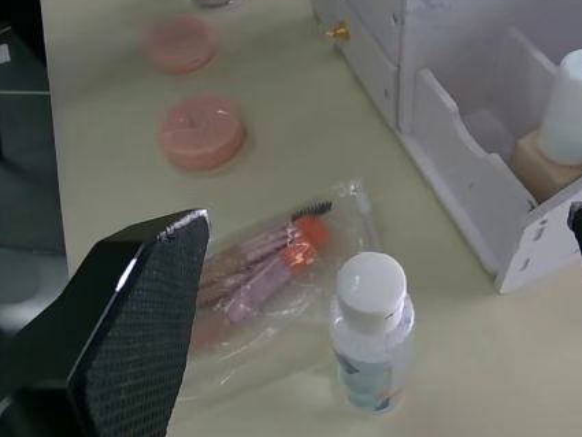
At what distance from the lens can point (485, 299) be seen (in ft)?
0.902

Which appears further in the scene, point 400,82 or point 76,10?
point 76,10

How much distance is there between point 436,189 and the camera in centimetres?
30.0

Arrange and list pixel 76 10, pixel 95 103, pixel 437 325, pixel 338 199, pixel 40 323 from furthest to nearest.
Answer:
pixel 76 10, pixel 95 103, pixel 338 199, pixel 437 325, pixel 40 323

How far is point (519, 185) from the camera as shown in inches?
9.03

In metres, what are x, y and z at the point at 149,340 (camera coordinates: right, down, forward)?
(-0.019, 0.016, 0.076)

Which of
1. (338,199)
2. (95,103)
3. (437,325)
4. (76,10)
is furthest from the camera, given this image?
(76,10)

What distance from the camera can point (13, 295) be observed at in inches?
17.15

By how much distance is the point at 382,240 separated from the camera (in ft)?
0.991

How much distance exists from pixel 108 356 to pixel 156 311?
14 mm

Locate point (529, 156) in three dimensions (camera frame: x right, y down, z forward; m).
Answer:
(0.108, -0.028, 0.233)

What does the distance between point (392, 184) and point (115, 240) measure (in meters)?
0.260

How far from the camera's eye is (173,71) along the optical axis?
0.401 m

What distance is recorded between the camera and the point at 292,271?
11.51 inches

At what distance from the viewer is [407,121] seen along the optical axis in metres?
0.313

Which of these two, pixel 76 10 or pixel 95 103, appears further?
pixel 76 10

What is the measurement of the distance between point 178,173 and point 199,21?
5.68 inches

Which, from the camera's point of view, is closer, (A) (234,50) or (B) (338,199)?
(B) (338,199)

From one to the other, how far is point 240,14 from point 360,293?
0.333 metres

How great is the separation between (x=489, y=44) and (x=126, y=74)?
0.263 meters

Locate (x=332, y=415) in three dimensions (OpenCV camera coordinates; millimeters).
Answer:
(19, 90, 251)

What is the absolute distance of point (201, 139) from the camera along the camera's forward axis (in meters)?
0.345

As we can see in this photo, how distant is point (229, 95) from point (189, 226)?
304mm
